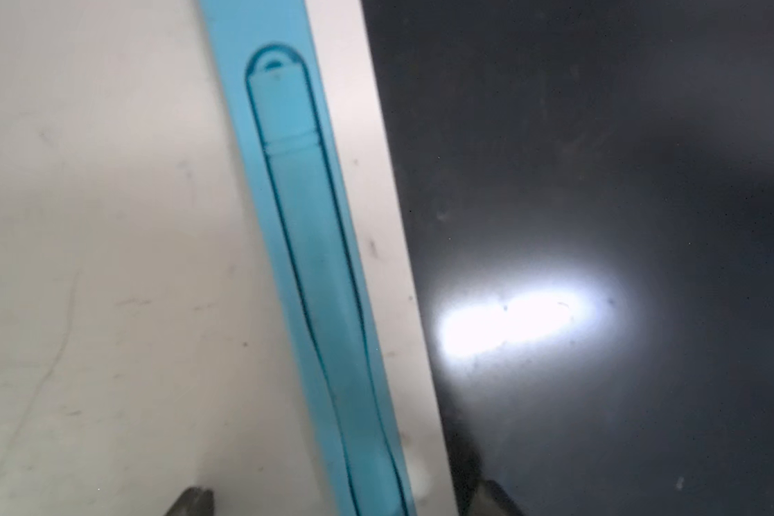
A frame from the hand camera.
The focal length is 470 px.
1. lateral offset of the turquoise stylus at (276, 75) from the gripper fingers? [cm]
Roughly 1.1 centimetres to the left.
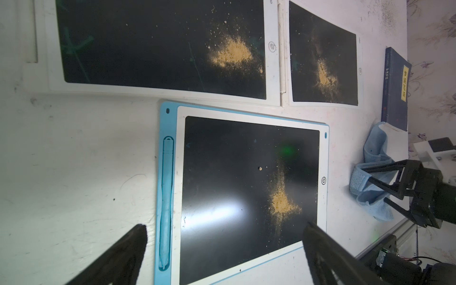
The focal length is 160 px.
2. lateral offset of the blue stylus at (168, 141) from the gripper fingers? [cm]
Roughly 5.8 centimetres to the left.
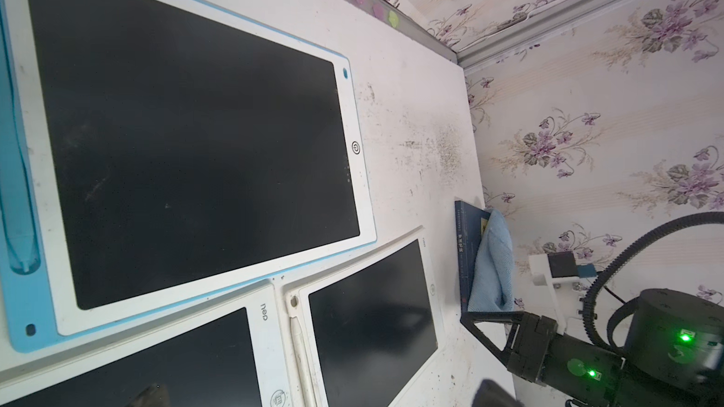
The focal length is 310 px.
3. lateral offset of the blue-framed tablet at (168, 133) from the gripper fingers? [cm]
Roughly 9.6 centimetres to the left.
